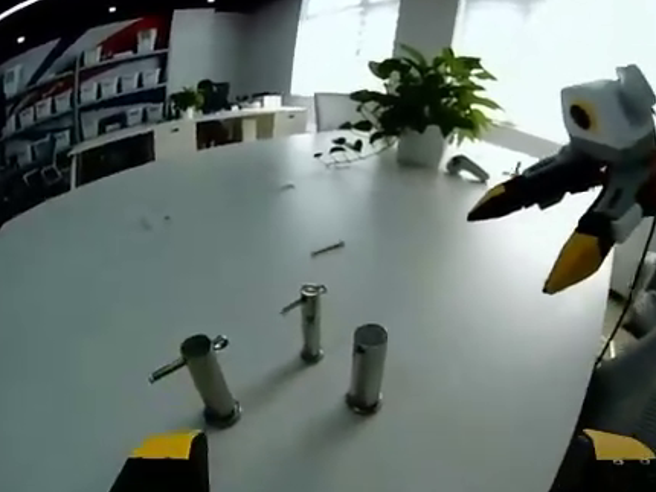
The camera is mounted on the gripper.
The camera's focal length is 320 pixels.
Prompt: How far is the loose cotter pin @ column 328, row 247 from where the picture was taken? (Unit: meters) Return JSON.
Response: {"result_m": 0.402}

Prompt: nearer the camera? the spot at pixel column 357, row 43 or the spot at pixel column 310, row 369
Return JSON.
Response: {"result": "spot at pixel column 310, row 369"}

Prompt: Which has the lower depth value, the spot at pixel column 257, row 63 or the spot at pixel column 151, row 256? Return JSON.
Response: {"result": "spot at pixel column 151, row 256"}

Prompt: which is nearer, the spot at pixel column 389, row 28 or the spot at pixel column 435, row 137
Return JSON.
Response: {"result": "spot at pixel column 435, row 137"}

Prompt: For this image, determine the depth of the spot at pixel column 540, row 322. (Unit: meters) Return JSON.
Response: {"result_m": 0.279}

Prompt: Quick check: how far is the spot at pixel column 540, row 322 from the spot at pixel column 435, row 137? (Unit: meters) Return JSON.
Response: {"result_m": 0.657}

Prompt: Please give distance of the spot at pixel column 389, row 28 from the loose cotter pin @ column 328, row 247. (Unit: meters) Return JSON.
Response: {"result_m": 3.267}

